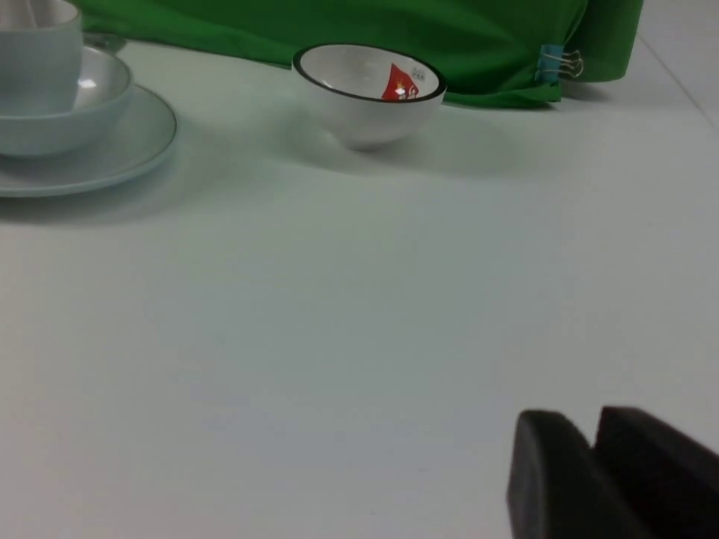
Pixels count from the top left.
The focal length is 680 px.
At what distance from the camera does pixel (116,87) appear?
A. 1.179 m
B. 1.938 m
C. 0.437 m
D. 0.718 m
C
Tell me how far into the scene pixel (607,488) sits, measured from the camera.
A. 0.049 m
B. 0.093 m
B
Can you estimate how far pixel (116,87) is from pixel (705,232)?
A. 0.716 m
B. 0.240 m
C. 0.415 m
C
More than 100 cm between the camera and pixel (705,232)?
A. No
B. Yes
A
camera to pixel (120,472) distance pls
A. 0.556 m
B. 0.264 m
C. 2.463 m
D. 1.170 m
B
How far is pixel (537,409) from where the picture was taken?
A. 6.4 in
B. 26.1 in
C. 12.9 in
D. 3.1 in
C
